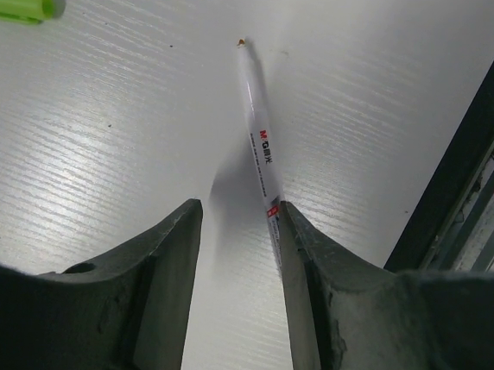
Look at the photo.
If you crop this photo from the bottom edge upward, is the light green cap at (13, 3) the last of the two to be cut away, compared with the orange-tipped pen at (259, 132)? yes
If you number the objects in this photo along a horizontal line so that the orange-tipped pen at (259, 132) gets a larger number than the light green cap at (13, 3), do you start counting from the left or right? left
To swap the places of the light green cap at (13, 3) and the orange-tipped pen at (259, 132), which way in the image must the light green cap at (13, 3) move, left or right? right
